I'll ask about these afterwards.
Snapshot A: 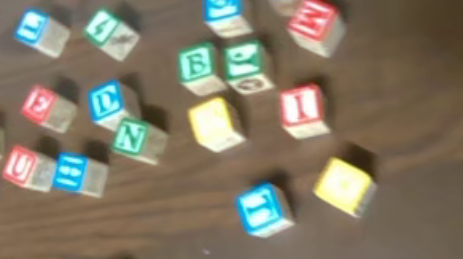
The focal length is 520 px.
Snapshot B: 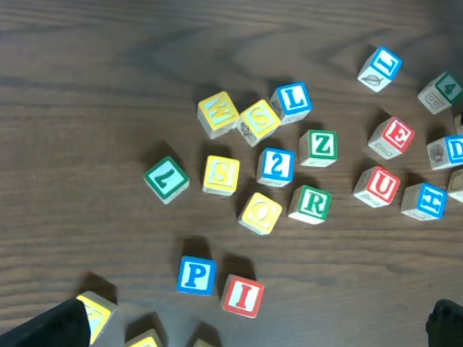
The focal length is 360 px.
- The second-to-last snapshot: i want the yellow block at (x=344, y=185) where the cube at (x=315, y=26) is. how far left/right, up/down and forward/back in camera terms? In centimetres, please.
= 2.0 left / 12.4 up / 2.5 forward
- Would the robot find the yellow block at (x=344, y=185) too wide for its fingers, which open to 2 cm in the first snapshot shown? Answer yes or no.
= yes
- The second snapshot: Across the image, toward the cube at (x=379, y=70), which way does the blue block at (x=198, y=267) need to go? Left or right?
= right
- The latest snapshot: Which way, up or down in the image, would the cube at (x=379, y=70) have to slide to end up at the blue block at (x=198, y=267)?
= down
